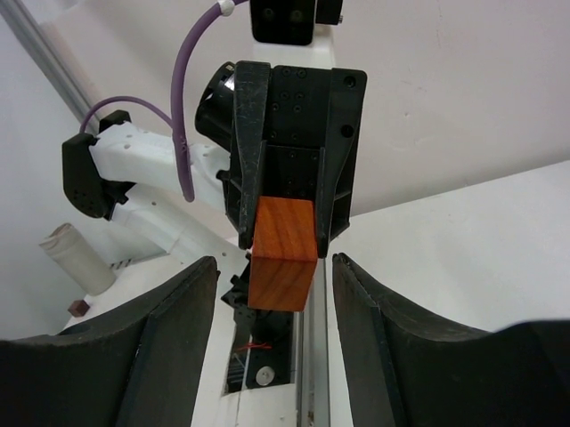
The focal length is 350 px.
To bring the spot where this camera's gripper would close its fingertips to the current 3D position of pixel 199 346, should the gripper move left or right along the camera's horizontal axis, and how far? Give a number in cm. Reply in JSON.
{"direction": "left", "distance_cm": 2.4}

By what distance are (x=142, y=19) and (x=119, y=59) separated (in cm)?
8.4

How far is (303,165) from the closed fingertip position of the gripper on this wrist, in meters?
0.098

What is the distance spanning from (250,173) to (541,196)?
0.618 meters

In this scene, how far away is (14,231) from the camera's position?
33.17 inches

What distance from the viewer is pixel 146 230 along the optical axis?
18.86 inches

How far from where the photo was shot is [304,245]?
0.163 meters

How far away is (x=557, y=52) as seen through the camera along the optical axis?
57.1 centimetres

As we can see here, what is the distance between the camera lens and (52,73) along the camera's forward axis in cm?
60.8

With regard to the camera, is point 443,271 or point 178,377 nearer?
point 178,377

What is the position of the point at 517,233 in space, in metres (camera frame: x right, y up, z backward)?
(0.371, -0.028, -0.559)

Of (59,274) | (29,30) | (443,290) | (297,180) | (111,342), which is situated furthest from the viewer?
(59,274)

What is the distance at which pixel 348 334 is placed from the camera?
0.110m

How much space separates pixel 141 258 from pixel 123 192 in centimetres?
49.4

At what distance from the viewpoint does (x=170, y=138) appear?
413 millimetres

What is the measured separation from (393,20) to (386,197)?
33.8 cm

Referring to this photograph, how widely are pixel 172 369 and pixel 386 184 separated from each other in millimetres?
695

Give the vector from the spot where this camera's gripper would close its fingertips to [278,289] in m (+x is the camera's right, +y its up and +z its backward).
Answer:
(0.001, -0.017, -0.022)

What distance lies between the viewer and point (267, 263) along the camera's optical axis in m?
0.161

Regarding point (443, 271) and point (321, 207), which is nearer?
point (321, 207)

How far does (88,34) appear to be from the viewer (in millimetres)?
593

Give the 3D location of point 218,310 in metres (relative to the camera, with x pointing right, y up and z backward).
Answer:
(-0.132, -0.183, -0.682)

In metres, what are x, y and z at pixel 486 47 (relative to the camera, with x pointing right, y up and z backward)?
(0.331, 0.279, -0.576)

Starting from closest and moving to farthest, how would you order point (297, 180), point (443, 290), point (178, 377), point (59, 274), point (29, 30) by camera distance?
point (178, 377) < point (297, 180) < point (443, 290) < point (29, 30) < point (59, 274)

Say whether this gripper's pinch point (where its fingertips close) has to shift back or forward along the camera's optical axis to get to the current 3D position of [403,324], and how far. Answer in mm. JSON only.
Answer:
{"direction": "back", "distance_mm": 74}

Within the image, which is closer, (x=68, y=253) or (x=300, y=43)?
(x=300, y=43)

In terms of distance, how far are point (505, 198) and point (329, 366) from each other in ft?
1.420
